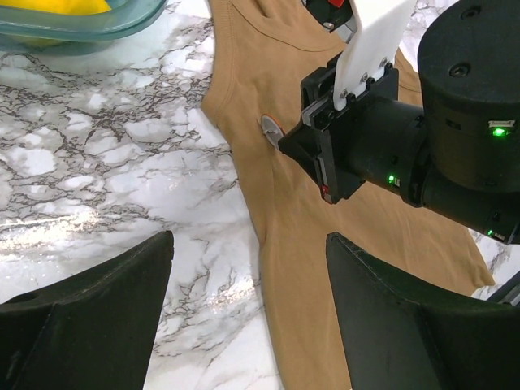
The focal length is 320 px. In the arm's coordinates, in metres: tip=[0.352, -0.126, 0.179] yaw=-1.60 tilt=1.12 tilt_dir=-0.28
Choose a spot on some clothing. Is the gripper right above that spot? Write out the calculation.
Clothing: at (271, 44)
Where the gripper would land: (175, 247)
Error right in the image ≈ 0.093 m
Error up in the image ≈ 0.228 m
Image right, in the arm's axes = (cos(yaw), sin(yaw)) = (cos(-1.60), sin(-1.60)) = (-0.029, -1.000)
Image up, in the arm's axes = (-sin(yaw), cos(yaw)) = (1.000, -0.029)
Move = error right × image right + error up × image up = 0.093 × (-0.029, -1.000) + 0.228 × (1.000, -0.029) = (0.225, -0.100) m
Goal = tip + move = (0.352, -0.126) + (0.225, -0.100) = (0.577, -0.226) m
Length of the move = √(0.225² + (-0.100)²) = 0.246 m
Lined up (within 0.02 m)? 0.246 ≥ 0.02, so no
